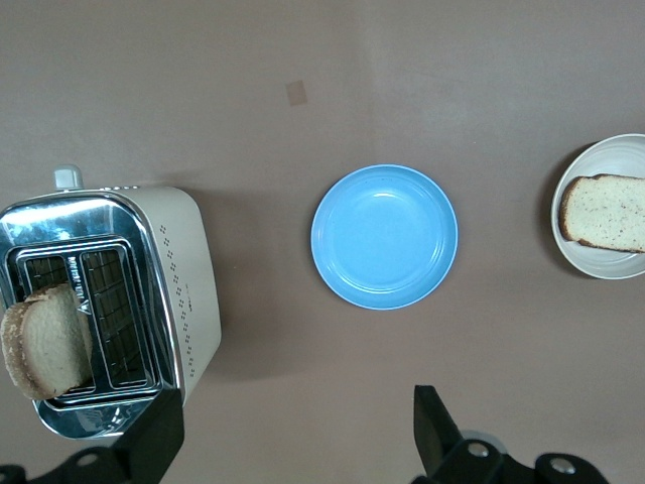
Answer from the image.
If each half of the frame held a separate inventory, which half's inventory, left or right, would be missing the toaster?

right

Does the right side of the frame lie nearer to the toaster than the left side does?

no

